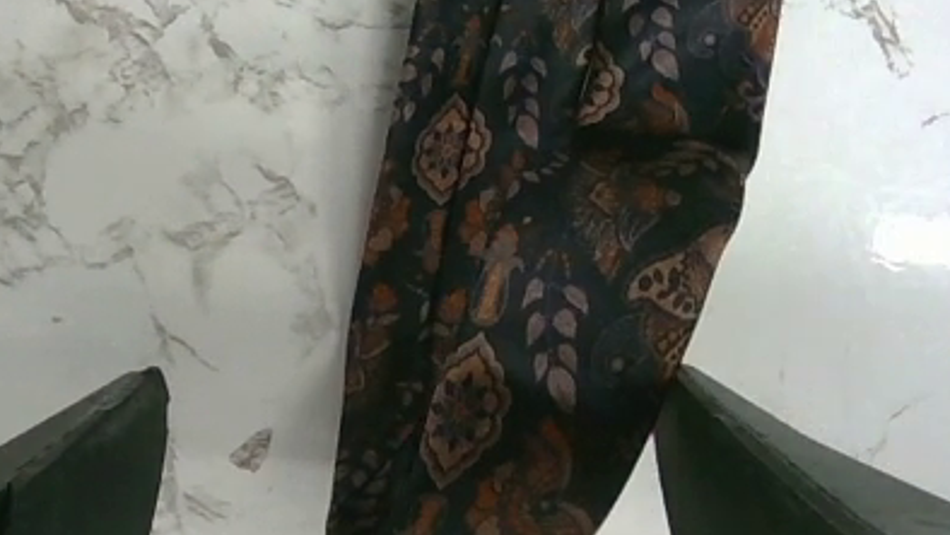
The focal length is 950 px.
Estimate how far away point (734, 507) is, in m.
0.112
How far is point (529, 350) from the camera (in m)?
0.159
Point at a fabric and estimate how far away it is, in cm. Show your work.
Position in the image: (572, 143)
Endpoints: (399, 93), (748, 167)
Size in the image = √((748 − 399)² + (167 − 93)²) = 357 px
Physical size ≈ 6.5 cm
Distance from the camera = focal length × physical size ÷ size in the image = 950 × 6.5 ÷ 357 = 17.3 cm
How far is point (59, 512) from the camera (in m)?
0.105
